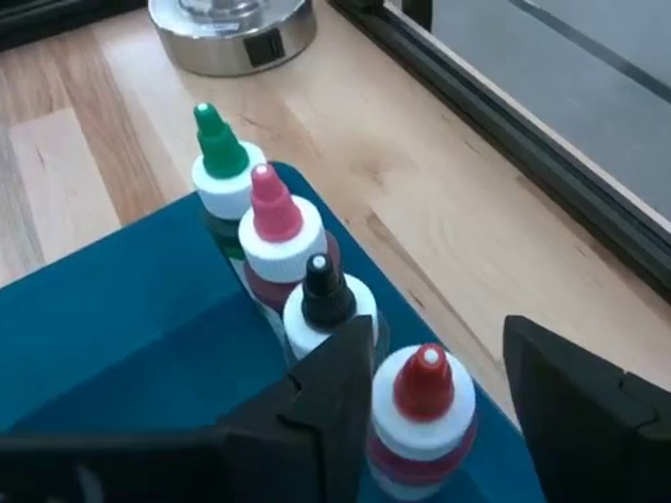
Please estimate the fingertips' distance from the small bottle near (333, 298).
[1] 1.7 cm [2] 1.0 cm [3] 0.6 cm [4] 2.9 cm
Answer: 4
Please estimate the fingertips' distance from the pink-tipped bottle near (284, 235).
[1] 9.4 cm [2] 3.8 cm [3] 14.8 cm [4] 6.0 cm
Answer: 4
